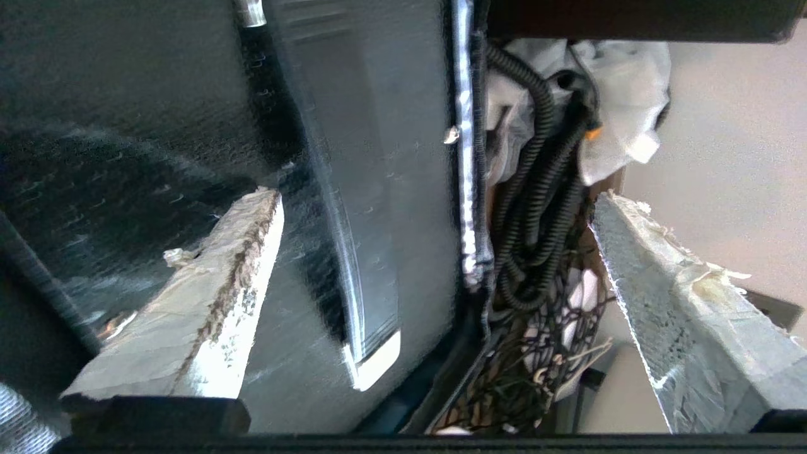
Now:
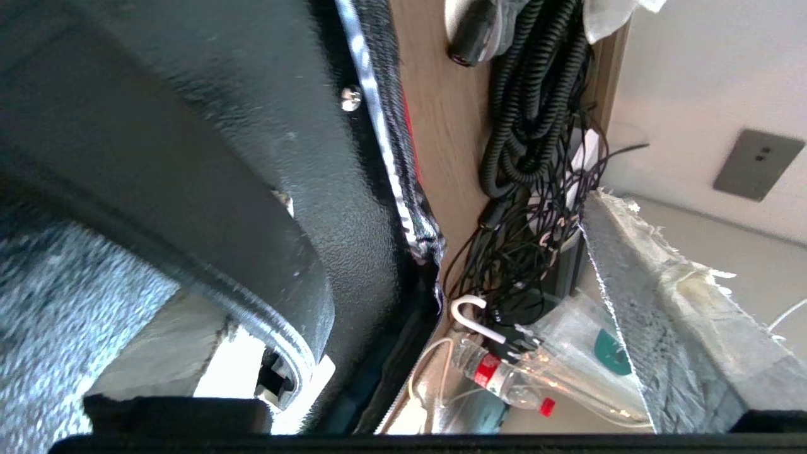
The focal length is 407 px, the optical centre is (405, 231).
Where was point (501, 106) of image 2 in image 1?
[502, 229]
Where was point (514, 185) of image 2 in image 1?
[511, 312]
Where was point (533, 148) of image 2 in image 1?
[531, 277]
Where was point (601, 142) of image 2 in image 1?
[599, 285]
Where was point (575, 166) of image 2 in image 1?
[573, 304]
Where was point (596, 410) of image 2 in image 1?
out of view
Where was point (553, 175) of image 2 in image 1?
[551, 309]
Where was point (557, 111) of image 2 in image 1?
[555, 240]
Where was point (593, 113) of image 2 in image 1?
[591, 255]
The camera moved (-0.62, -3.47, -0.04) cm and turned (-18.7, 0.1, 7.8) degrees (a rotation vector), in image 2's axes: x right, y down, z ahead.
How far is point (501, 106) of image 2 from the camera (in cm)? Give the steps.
Same point in image 1: (502, 229)
Lens distortion: small
Corrected for the turn = (502, 229) rotated by (18.7, -0.1, -7.8) degrees = (497, 77)
Disparity in y = 77 - 106 = -29 px
Pixels from centre = 77 - 231 = -154 px
Depth = (focal length * move down - pixels from centre * move ahead) / disparity = (407 * (-3.47) - (-154) * (-0.04)) / (-29) = (-1412.29 - 6.16) / (-29) = -1418.45 / (-29) = 48.9 cm
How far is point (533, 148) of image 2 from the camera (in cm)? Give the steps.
Same point in image 1: (531, 277)
Lens distortion: small
Corrected for the turn = (531, 277) rotated by (18.7, -0.1, -7.8) degrees = (529, 125)
Disparity in y = 125 - 148 = -23 px
Pixels from centre = 125 - 231 = -106 px
Depth = (focal length * move down - pixels from centre * move ahead) / disparity = (407 * (-3.47) - (-106) * (-0.04)) / (-23) = (-1412.29 - 4.24) / (-23) = -1416.53 / (-23) = 61.6 cm
